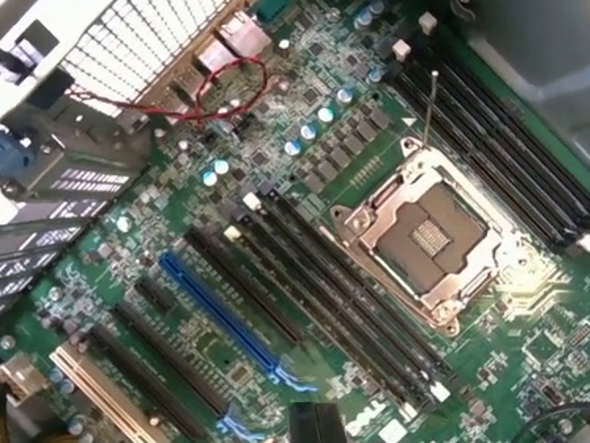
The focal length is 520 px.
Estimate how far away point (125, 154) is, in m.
0.28
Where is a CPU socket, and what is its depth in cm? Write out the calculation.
Position in the image: (428, 235)
Opposite edges: (378, 188), (485, 286)
Apparent span = sqrt((485 - 378)^2 + (286 - 188)^2) = 145 px
Actual span ≈ 8.2 cm
Distance from the camera = focal length * actual span / apparent span = 520 * 8.2 / 145 = 29.4 cm
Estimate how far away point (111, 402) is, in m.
0.29
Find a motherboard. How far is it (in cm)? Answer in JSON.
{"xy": [341, 244], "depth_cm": 29.3}
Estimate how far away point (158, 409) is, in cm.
30.1
